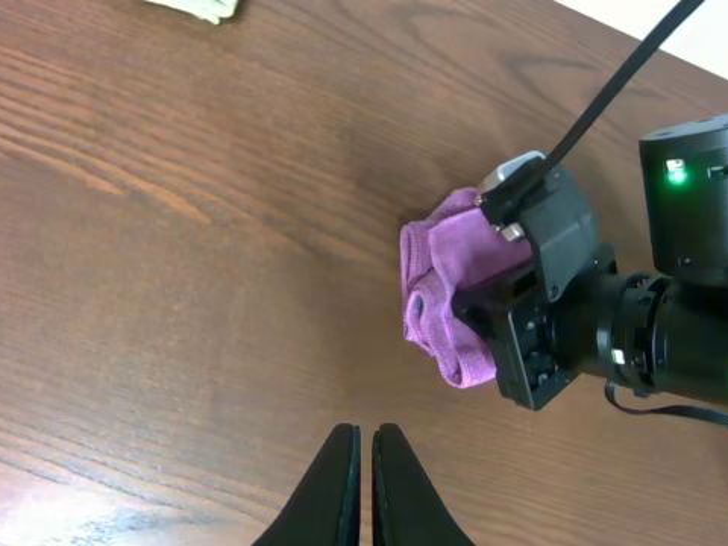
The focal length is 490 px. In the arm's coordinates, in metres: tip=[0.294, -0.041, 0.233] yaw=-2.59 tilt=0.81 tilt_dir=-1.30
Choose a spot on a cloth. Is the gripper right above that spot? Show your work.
Cloth: pixel (455, 252)
Going straight down, the gripper lands at: (255, 435)
Gap right in the picture ≈ 0.127 m
Gap up in the picture ≈ 0.124 m
Picture right, in the arm's axes = (cos(yaw), sin(yaw)) = (cos(-2.59), sin(-2.59)) = (-0.852, -0.524)
Picture up, in the arm's axes = (-sin(yaw), cos(yaw)) = (0.524, -0.852)
Move = gap right × picture right + gap up × picture up = 0.127 × (-0.852, -0.524) + 0.124 × (0.524, -0.852) = (-0.043, -0.172) m
Goal = tip + move = (0.294, -0.041) + (-0.043, -0.172) = (0.251, -0.213) m
Distance to move = √((-0.043)² + (-0.172)²) = 0.177 m
Lined up (within 0.02 m)? 0.177 ≥ 0.02, so no
